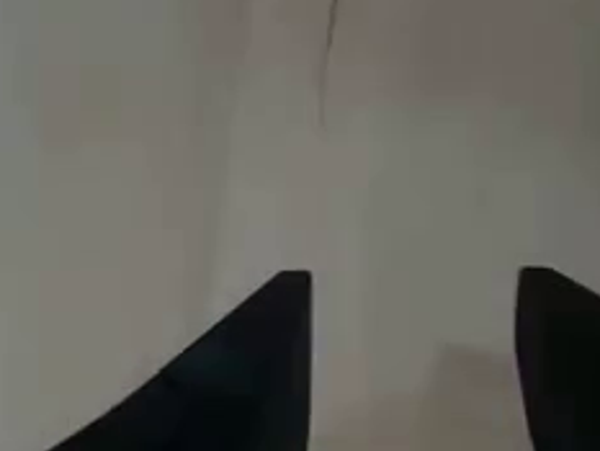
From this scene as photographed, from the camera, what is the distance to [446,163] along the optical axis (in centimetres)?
13.8

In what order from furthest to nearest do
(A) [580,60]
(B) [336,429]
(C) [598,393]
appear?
(B) [336,429] → (A) [580,60] → (C) [598,393]

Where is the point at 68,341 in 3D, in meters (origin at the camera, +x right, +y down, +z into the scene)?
(-0.047, 0.023, 0.175)

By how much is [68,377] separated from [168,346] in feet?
0.08

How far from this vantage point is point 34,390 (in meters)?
0.18

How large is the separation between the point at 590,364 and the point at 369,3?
0.226 ft

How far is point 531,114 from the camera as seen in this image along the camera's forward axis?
0.429 ft

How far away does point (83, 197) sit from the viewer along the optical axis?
0.16 metres

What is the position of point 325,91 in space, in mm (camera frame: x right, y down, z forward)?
(4, -22, 137)

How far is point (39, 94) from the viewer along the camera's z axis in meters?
0.15

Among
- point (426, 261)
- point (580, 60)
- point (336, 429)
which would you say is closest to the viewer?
point (580, 60)

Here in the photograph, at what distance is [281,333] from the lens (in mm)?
88

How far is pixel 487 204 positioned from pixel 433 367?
3.5 centimetres

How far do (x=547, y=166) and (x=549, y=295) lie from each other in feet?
0.14

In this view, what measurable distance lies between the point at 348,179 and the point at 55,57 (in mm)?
55

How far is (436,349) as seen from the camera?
15.6 centimetres

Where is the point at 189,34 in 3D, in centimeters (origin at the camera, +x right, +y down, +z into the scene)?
(-1.8, -3.1, 13.7)

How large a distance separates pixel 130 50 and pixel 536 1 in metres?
0.07

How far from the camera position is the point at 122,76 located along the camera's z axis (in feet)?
0.47

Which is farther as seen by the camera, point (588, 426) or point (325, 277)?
point (325, 277)

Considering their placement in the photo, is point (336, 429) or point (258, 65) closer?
point (258, 65)

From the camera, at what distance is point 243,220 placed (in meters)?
0.15

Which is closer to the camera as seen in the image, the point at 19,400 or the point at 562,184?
the point at 562,184
